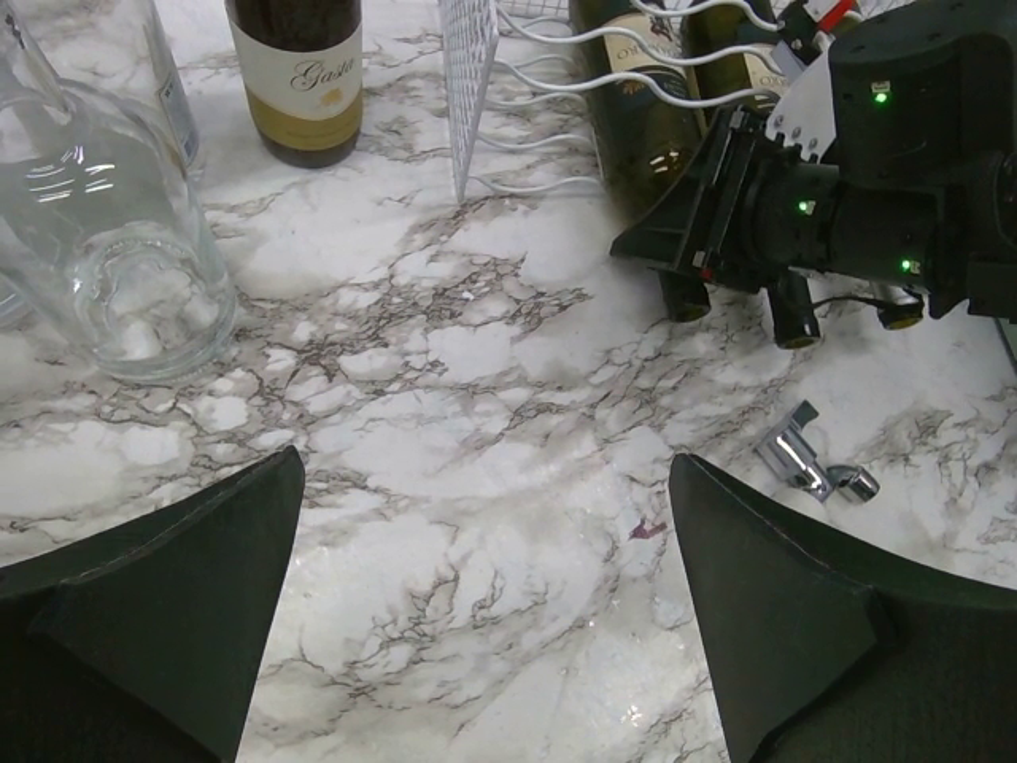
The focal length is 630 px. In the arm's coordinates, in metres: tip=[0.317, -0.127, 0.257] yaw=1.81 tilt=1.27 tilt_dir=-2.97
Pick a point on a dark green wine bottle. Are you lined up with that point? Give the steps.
Dark green wine bottle: pixel (647, 139)
Where the gripper would land if lowered vertically: (416, 573)
Offset right in the image ≈ 0.136 m
Offset up in the image ≈ 0.282 m
Image right, in the arm's axes = (cos(yaw), sin(yaw)) = (cos(1.81), sin(1.81)) = (-0.237, 0.972)
Image up, in the arm's axes = (-sin(yaw), cos(yaw)) = (-0.972, -0.237)
Move = offset right × image right + offset up × image up = 0.136 × (-0.237, 0.972) + 0.282 × (-0.972, -0.237) = (-0.306, 0.065) m
New position = tip + move = (0.317, -0.127) + (-0.306, 0.065) = (0.011, -0.062) m
Distance to move = √((-0.306)² + 0.065²) = 0.313 m
Lined up (within 0.02 m)? 0.313 ≥ 0.02, so no
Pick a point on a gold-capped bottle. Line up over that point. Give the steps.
Gold-capped bottle: pixel (297, 46)
Where the gripper would land if lowered vertically: (416, 573)
Offset right in the image ≈ -0.090 m
Offset up in the image ≈ 0.269 m
Image right, in the arm's axes = (cos(yaw), sin(yaw)) = (cos(1.81), sin(1.81)) = (-0.237, 0.972)
Image up, in the arm's axes = (-sin(yaw), cos(yaw)) = (-0.972, -0.237)
Move = offset right × image right + offset up × image up = -0.090 × (-0.237, 0.972) + 0.269 × (-0.972, -0.237) = (-0.240, -0.151) m
New position = tip + move = (0.317, -0.127) + (-0.240, -0.151) = (0.077, -0.278) m
Distance to move = √((-0.240)² + (-0.151)²) = 0.284 m
Lined up already (within 0.02 m)? 0.284 ≥ 0.02, so no
